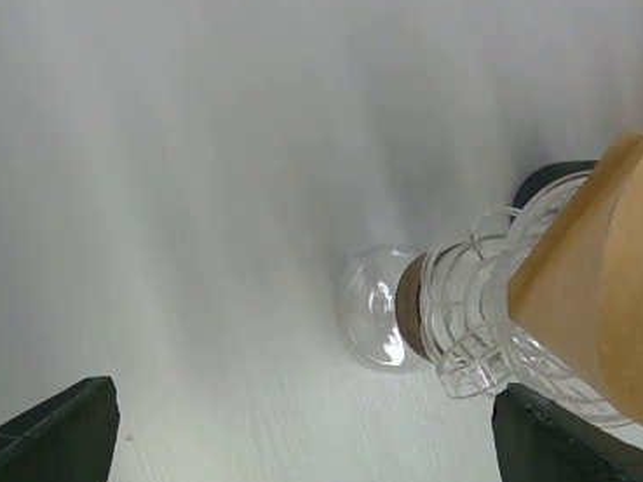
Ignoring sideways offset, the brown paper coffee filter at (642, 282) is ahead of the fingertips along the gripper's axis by 8.3 centimeters.
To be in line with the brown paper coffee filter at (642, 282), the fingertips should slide 12.1 centimeters to the right.
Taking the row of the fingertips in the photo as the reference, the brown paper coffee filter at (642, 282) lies above it.
